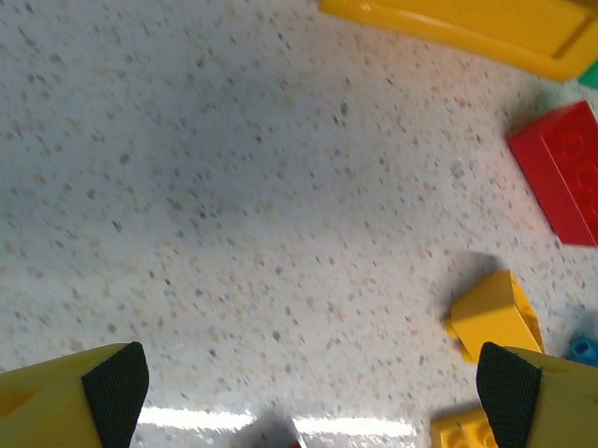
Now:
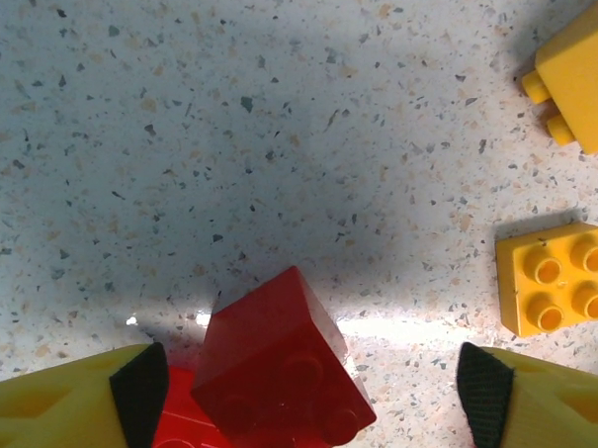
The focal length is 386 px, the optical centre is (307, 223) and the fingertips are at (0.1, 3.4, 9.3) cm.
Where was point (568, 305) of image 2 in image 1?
out of view
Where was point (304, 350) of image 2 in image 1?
out of view
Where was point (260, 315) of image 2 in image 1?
out of view
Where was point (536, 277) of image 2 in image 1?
out of view
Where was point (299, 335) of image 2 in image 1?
out of view
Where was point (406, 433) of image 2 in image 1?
out of view
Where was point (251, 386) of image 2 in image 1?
out of view
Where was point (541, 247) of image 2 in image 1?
[458, 430]
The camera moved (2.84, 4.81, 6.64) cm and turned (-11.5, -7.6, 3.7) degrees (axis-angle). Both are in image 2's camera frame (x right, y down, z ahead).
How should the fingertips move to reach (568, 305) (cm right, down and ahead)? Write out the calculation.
In image 1: out of view, so can't triangulate
Depth by eye ≈ 12.4 cm
Right of the camera = (x − centre x) × depth / focal length = (568 − 307) × 12.4 / 386 = 8.4 cm
Down from the camera = (y − centre y) × depth / focal length = (305 − 223) × 12.4 / 386 = 2.6 cm
Offset = (right, down, depth) − fingertips = (8.4, 2.6, 12.4) − (0.1, 3.4, 9.3) = (8.3, -0.8, 3.1) cm
Would the fingertips close on that exact spot? no
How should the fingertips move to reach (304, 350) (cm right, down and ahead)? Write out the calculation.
In image 1: out of view, so can't triangulate
Depth by eye ≈ 8.4 cm
Right of the camera = (x − centre x) × depth / focal length = (304 − 307) × 8.4 / 386 = -0.1 cm
Down from the camera = (y − centre y) × depth / focal length = (350 − 223) × 8.4 / 386 = 2.8 cm
Offset = (right, down, depth) − fingertips = (-0.1, 2.8, 8.4) − (0.1, 3.4, 9.3) = (-0.2, -0.6, -0.9) cm
Would the fingertips close on that exact spot? yes
